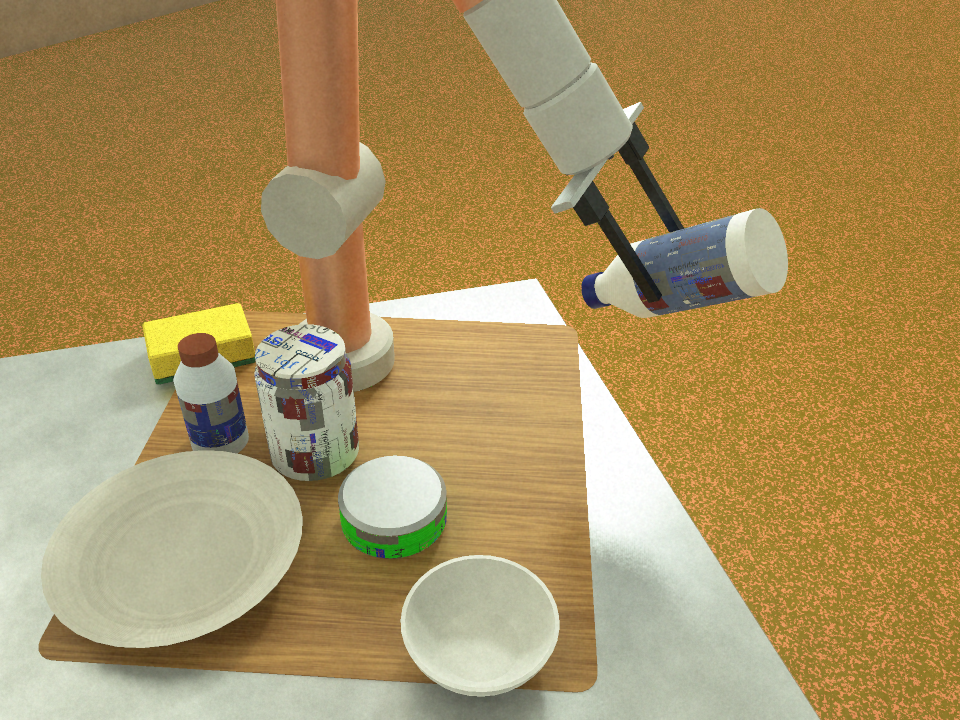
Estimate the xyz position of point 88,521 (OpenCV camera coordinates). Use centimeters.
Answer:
(-30.4, 12.6, 64.6)

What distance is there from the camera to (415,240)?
222.5cm

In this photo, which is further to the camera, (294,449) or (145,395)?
(145,395)

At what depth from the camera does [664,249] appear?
2.087 ft

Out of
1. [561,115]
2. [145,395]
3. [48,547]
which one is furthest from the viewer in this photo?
[145,395]

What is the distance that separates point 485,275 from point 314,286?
1363mm

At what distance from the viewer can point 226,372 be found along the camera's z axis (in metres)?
0.690

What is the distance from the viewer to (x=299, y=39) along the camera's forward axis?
609 millimetres

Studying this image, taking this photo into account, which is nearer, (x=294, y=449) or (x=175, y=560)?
(x=175, y=560)

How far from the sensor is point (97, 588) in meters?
0.608

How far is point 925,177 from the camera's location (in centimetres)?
257.6

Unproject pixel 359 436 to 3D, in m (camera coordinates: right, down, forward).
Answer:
(-0.109, 0.069, 0.750)

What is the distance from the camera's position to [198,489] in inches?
26.98

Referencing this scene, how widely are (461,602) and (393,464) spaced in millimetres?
129

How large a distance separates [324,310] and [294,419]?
13.9cm

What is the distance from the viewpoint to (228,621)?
56.9cm

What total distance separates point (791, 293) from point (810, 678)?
1073 mm
